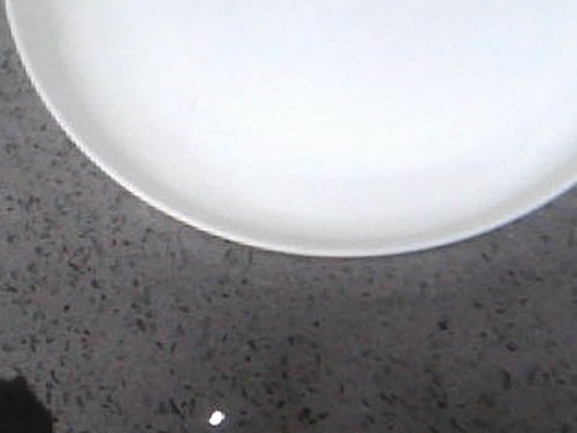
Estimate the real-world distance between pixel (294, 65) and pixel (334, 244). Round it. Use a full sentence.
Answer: From pixel (294, 65) to pixel (334, 244) it is 0.06 metres.
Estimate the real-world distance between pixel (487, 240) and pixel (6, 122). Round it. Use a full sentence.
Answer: From pixel (487, 240) to pixel (6, 122) it is 0.14 metres.
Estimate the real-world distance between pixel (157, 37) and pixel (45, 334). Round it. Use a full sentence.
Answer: From pixel (157, 37) to pixel (45, 334) it is 0.09 metres.
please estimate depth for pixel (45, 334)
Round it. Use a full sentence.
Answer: Looking through the camera, pixel (45, 334) is about 0.23 metres away.
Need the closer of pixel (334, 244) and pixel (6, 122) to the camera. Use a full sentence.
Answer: Comparing pixel (334, 244) with pixel (6, 122), the nearer to the camera is pixel (334, 244).
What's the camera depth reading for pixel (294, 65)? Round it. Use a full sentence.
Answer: From where the picture was taken, pixel (294, 65) is about 0.25 metres away.
